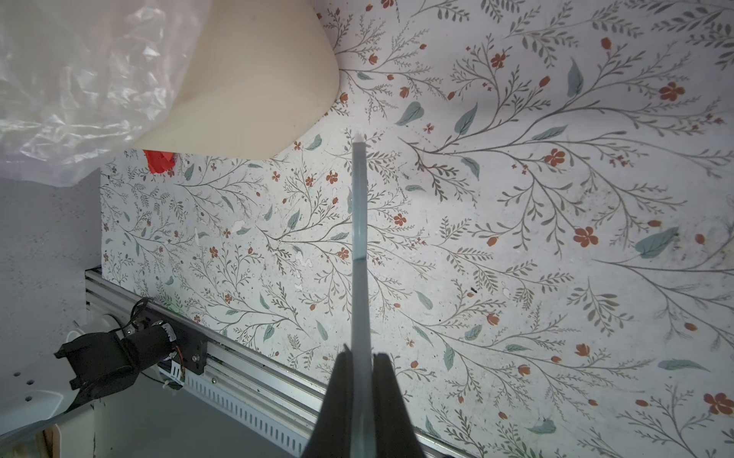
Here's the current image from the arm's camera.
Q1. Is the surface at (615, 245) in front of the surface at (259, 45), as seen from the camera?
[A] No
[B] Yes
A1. A

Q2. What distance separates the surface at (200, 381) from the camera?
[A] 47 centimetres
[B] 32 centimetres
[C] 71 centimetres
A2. A

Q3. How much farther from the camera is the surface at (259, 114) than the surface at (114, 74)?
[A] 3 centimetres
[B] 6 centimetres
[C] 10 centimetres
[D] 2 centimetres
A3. C

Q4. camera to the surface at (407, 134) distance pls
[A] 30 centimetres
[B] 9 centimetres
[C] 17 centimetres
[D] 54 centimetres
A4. A

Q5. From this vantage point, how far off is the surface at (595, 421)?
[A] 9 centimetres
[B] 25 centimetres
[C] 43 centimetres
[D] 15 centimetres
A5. B

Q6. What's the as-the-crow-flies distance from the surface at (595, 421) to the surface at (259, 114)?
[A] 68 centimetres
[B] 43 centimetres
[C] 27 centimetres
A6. B

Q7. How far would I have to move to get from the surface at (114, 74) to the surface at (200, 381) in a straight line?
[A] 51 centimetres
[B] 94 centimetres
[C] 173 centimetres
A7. A

